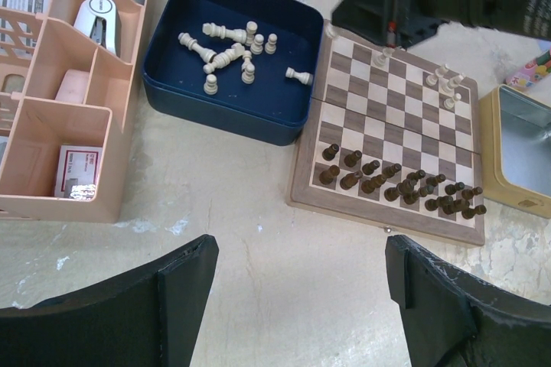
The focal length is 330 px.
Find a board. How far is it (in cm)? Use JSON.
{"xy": [379, 115], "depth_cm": 46.5}
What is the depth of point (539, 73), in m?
0.572
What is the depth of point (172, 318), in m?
0.102
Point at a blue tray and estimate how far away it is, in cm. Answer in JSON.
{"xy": [244, 115], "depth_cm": 36.4}
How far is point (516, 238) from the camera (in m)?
0.523
